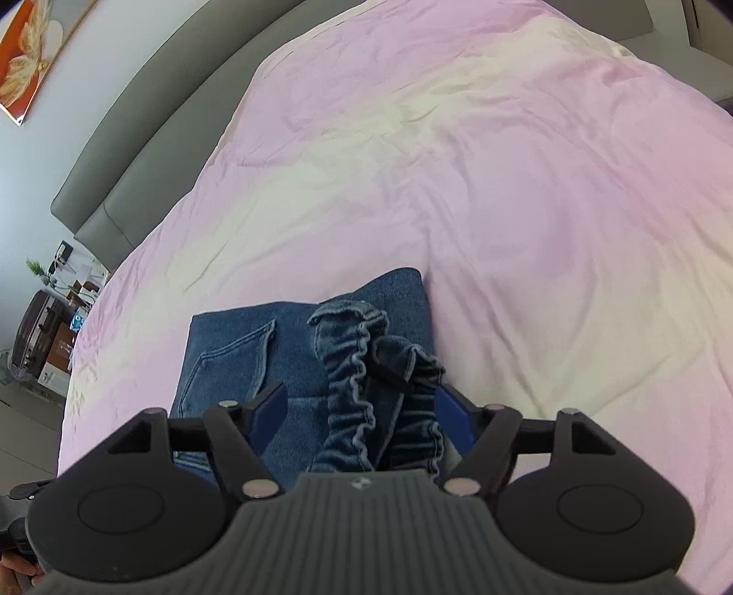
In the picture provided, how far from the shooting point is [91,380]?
838mm

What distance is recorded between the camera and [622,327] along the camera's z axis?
19.0 cm

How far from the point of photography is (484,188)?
1.018 feet

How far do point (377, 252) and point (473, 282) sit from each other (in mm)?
117

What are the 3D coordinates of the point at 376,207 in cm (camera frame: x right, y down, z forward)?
(1.9, -12.2, 39.8)

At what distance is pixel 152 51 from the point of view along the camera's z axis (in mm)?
846

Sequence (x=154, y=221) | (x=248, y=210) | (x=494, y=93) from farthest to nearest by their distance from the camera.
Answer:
(x=154, y=221) > (x=248, y=210) > (x=494, y=93)

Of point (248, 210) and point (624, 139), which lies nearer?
point (624, 139)

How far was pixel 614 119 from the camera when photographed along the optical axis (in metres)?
0.249

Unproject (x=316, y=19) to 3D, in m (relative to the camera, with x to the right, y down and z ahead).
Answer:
(-0.131, -0.860, 0.749)

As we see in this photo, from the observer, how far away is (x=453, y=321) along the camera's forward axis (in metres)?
0.272

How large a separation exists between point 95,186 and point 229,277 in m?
1.196

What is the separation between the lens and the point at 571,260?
0.756 feet

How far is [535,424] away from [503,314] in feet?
0.583

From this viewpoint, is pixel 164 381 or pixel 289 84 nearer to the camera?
pixel 164 381

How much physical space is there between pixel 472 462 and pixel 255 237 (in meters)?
0.526

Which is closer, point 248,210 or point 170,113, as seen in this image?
point 248,210

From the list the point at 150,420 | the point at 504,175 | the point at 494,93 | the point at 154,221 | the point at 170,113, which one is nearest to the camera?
the point at 150,420

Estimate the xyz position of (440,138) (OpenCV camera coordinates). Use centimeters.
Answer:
(9.9, -21.5, 38.9)

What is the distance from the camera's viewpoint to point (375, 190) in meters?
0.415

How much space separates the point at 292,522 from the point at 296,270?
392 mm

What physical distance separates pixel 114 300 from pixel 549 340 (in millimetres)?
1122

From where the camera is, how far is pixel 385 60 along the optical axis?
54.7cm
